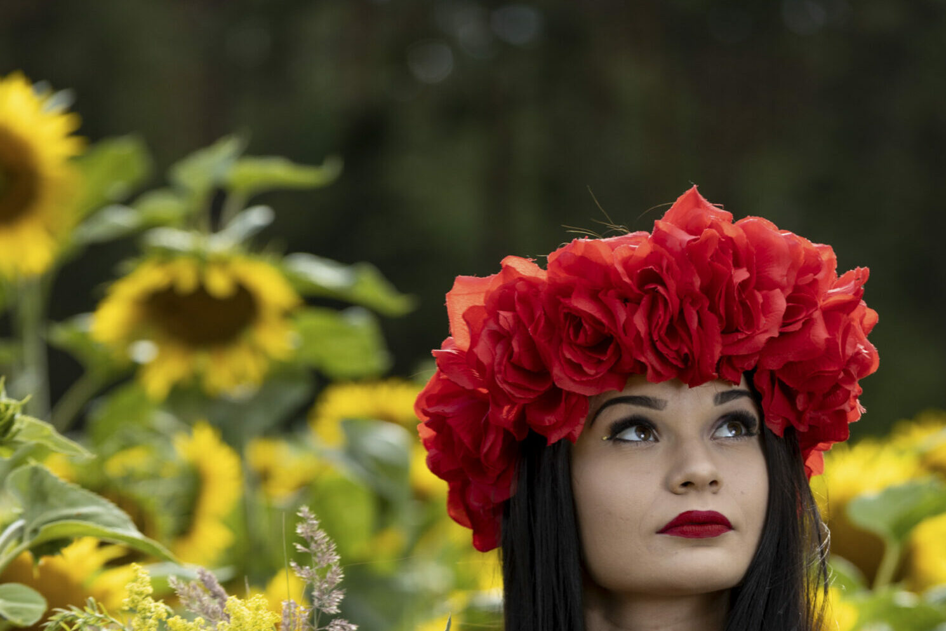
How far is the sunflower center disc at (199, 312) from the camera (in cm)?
530.1
